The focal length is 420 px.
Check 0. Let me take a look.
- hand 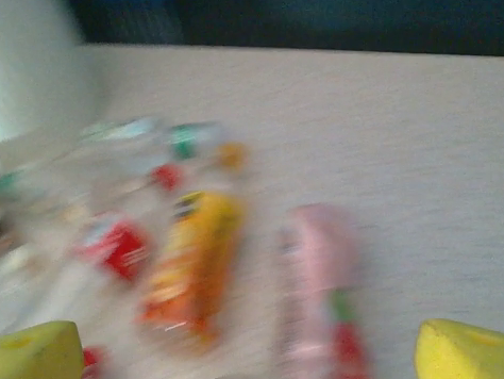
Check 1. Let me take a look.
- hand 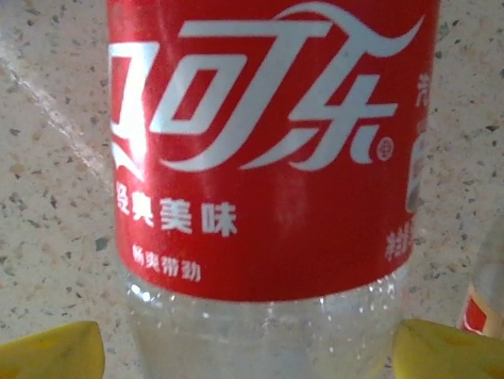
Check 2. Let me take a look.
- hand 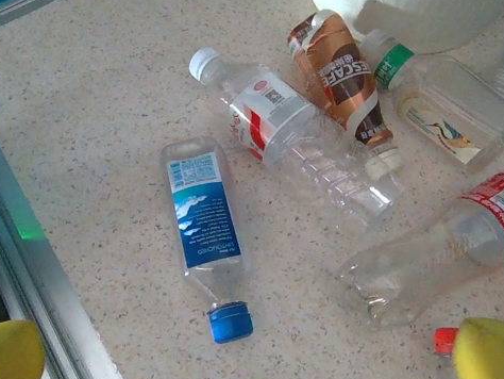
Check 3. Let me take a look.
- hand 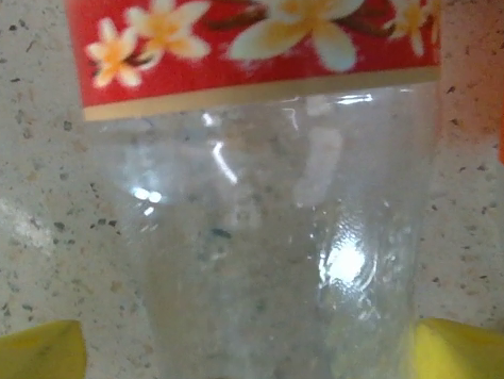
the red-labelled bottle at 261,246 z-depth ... 116 mm
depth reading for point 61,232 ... 108 mm
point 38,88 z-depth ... 99 mm
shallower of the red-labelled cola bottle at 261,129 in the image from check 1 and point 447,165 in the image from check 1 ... The red-labelled cola bottle at 261,129 in the image from check 1
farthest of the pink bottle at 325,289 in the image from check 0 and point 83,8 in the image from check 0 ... Point 83,8 in the image from check 0
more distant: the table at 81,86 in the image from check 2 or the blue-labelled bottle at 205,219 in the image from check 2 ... The table
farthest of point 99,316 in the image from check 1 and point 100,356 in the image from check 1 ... Point 99,316 in the image from check 1
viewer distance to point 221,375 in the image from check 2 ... 319 mm
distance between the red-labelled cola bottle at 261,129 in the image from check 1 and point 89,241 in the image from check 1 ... 89 mm
